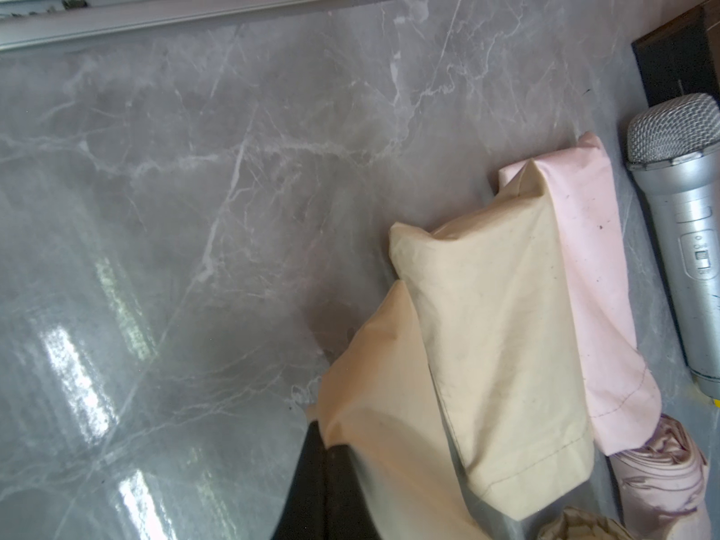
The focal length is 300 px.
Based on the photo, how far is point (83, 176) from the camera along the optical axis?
102 millimetres

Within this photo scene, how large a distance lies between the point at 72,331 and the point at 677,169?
1.166 feet

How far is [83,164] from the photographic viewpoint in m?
0.102

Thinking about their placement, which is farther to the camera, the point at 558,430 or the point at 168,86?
the point at 558,430

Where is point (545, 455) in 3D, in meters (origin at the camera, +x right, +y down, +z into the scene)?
(0.098, 0.094, 0.177)

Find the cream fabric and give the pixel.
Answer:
(371, 421)

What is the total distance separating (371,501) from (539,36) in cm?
27.5

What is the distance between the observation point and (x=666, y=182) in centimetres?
23.8

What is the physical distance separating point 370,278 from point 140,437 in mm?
118

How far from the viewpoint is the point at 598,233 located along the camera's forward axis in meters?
0.204

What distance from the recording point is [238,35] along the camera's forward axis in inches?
5.06

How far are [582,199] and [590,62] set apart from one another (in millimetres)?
123

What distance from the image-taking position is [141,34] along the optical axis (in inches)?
4.40

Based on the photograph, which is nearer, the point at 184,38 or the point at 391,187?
the point at 184,38

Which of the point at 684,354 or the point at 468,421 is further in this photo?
the point at 684,354

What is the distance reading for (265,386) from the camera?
0.437 feet

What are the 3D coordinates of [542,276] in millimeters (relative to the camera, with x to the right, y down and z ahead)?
(82, 2, 149)

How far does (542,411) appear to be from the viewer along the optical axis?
6.60 inches
